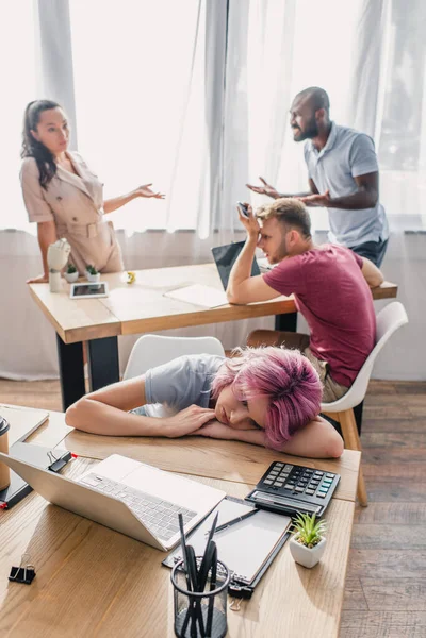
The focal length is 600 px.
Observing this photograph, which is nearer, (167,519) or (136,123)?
(167,519)

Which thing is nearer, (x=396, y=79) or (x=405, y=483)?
(x=405, y=483)

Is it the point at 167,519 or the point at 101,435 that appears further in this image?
the point at 101,435

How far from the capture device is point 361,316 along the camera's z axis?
2299 mm

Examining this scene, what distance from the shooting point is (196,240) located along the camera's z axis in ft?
11.6

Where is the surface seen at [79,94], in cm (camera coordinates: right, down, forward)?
(-74, -124, 330)

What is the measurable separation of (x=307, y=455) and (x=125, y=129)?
252cm

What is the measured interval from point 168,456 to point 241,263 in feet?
3.93

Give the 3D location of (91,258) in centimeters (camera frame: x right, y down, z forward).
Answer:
(-60, -30, 296)

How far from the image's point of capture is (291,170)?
342 cm

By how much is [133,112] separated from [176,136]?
10.5 inches

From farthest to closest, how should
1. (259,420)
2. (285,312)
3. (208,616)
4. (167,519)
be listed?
1. (285,312)
2. (259,420)
3. (167,519)
4. (208,616)

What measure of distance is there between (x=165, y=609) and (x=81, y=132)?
292 cm

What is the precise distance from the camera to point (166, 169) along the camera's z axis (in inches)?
135

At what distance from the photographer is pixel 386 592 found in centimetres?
198

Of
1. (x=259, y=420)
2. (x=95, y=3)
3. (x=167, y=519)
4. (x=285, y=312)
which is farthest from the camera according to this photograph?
(x=95, y=3)

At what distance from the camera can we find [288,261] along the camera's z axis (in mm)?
2295

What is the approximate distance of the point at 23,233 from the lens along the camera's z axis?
11.4 feet

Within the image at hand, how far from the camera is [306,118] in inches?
118

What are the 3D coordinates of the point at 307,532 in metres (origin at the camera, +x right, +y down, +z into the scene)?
(0.16, 0.37, 1.04)

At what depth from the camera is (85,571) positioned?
1022mm

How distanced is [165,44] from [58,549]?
113 inches

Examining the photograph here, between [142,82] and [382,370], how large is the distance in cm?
222
